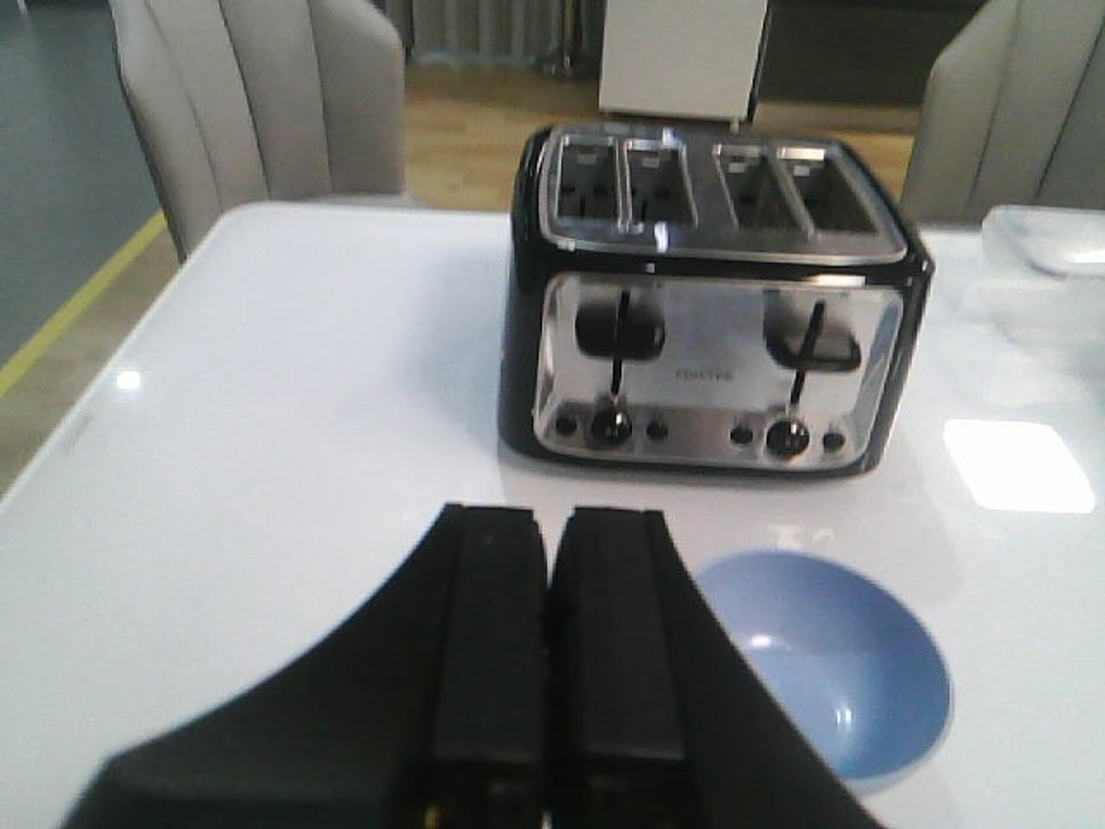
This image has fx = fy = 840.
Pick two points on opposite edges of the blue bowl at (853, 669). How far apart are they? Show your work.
Real span ≈ 12.1 cm
Opposite edges: (762, 551), (922, 757)
Span in the image = √((922 − 762)² + (757 − 551)²) = 261 px
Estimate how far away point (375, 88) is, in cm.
154.3
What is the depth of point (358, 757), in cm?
6.4
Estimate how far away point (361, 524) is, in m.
0.539
